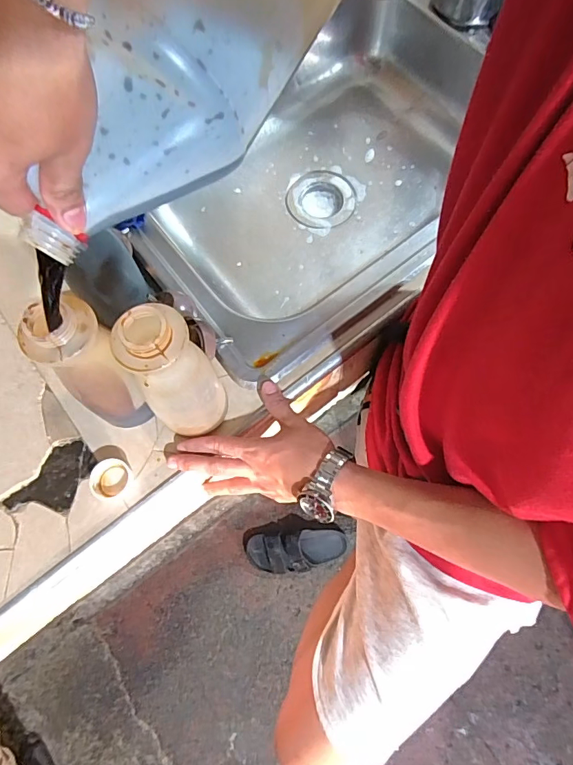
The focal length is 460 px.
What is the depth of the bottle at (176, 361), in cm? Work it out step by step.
Opposite edges: (130, 309), (209, 432)
True size: about 13.2 cm
Apparent size = sqrt((209 - 130)^2 + (432 - 309)^2) = 146 px
Depth = focal length * true size / apparent size = 460 * 13.2 / 146 = 41.6 cm
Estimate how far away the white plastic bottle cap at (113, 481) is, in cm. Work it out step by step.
Opposite edges: (89, 478), (132, 478)
True size: about 4.5 cm
Apparent size = 132 - 89 = 43 px
Depth = focal length * true size / apparent size = 460 * 4.5 / 43 = 48.1 cm
